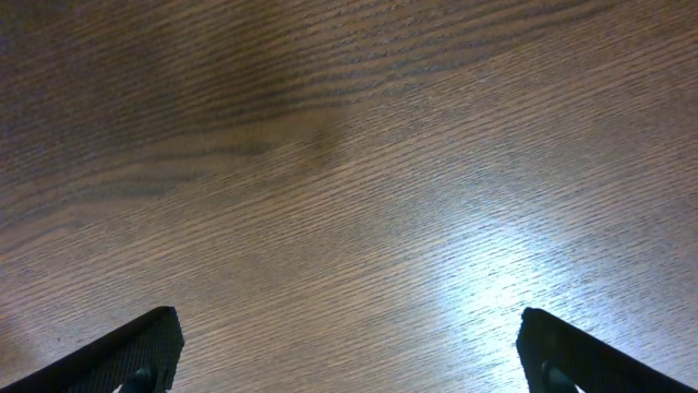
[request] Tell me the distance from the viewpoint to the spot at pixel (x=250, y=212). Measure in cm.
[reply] 17.3 cm.
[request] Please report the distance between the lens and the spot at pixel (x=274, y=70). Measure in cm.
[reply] 16.1 cm.
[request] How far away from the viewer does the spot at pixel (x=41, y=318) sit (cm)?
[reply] 18.1 cm.
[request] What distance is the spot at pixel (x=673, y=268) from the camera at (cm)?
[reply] 18.6 cm.
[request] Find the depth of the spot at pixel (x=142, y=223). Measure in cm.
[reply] 17.3 cm.
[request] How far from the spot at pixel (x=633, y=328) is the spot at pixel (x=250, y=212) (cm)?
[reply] 21.5 cm.
